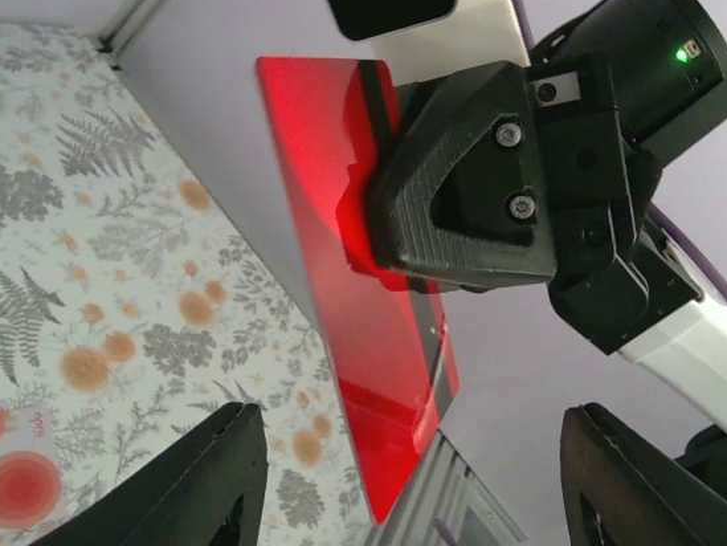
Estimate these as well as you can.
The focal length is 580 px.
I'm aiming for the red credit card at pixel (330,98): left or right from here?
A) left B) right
A

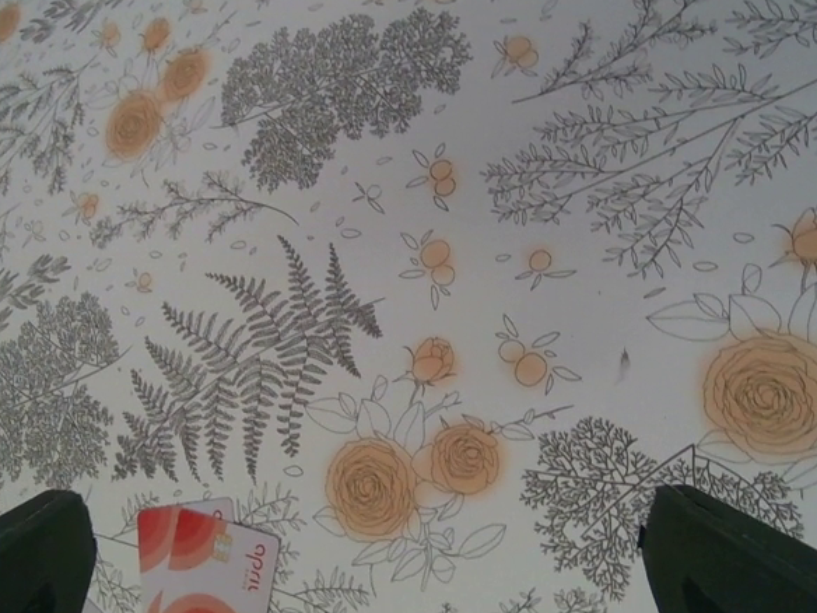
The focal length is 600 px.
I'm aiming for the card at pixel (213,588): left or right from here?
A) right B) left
B

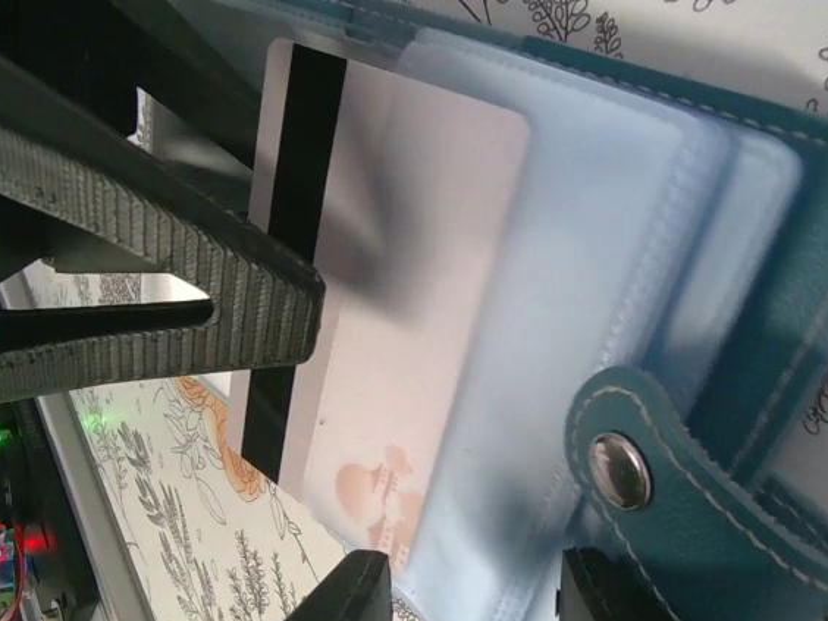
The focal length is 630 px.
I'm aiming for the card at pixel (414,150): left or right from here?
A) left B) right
A

